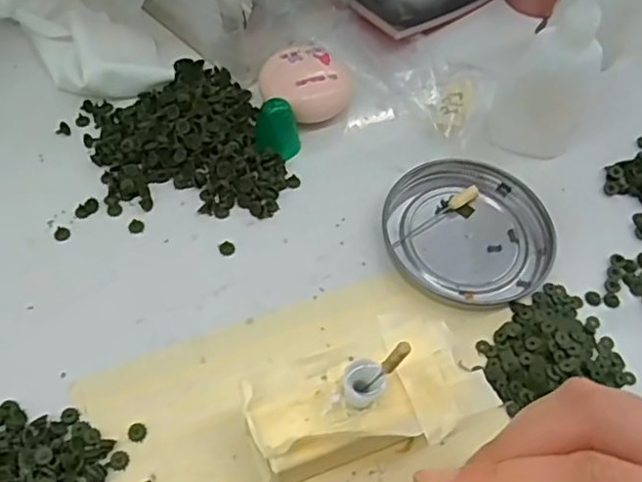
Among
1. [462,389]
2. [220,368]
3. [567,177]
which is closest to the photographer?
[462,389]

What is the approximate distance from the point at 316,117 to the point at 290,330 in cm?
11.9

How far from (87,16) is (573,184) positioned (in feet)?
0.930

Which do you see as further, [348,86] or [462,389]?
[348,86]

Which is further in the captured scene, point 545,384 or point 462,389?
point 545,384

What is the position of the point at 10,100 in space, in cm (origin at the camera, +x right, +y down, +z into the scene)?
(-16.8, -7.6, 33.7)

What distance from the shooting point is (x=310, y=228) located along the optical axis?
12.05 inches

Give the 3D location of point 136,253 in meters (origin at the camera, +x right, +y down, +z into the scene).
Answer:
(-0.086, 0.006, 0.293)

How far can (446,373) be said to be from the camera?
23.7cm

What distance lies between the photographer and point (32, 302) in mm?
276

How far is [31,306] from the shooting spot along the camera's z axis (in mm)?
274

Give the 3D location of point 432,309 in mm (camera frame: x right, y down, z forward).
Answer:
(49, 30, 284)

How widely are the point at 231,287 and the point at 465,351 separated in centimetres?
10.7

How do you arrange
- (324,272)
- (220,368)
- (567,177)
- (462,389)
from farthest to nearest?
(567,177) > (324,272) > (220,368) > (462,389)

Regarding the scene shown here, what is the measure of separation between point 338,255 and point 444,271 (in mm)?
49

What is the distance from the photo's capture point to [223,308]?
0.279m

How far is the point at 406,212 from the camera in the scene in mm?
312

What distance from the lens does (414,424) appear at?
0.226 m

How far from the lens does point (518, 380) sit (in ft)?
0.876

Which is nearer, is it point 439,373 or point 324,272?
point 439,373

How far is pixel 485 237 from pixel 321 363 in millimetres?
119

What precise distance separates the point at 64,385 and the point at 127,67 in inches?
6.61

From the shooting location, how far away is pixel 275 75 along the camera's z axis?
1.082 ft
